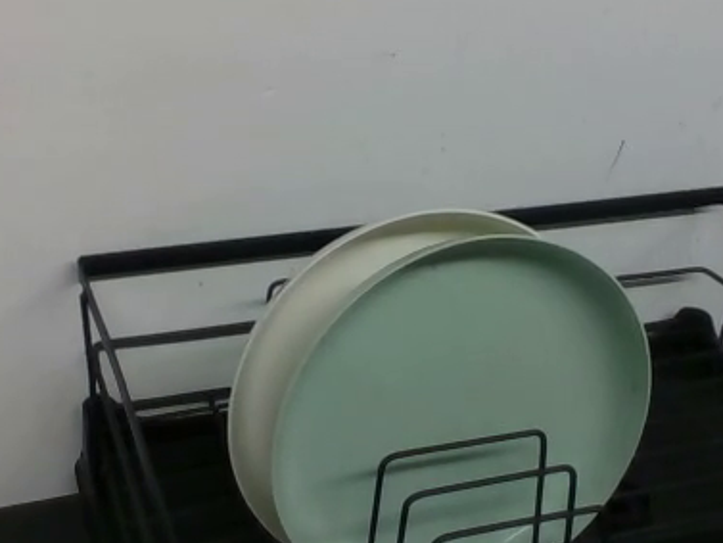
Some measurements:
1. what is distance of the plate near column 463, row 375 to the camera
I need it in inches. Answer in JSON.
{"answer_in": 22.1}
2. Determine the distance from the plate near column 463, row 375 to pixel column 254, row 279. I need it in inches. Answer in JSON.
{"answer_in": 7.2}
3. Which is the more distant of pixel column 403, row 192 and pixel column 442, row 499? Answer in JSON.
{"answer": "pixel column 403, row 192"}
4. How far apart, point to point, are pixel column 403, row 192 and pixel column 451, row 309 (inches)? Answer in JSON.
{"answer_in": 6.3}
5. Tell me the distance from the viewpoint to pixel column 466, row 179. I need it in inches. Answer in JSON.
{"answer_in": 27.5}
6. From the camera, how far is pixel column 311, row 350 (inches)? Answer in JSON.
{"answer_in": 20.2}
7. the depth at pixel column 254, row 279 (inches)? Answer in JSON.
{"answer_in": 27.5}
